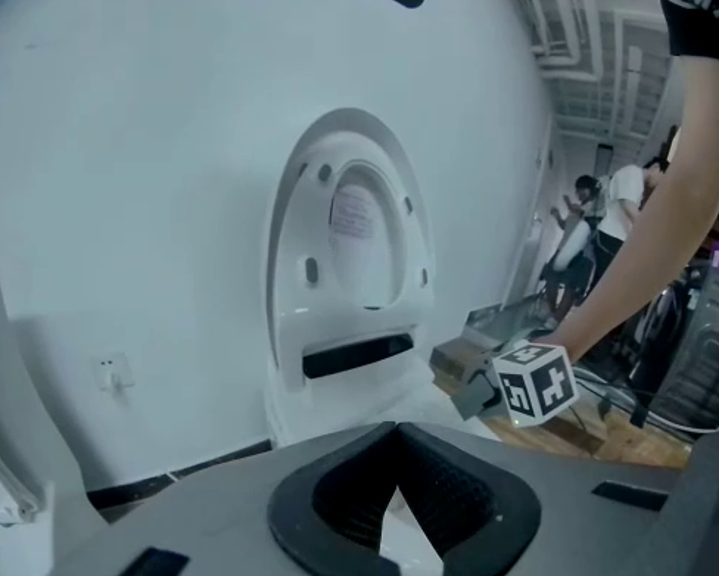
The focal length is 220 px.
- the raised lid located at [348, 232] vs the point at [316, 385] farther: The raised lid located at [348, 232]
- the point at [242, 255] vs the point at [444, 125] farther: The point at [444, 125]
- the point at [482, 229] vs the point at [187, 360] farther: The point at [482, 229]
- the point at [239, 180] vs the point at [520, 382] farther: The point at [239, 180]
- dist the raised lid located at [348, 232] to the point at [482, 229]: 39.3 inches
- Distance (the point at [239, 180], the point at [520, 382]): 22.3 inches
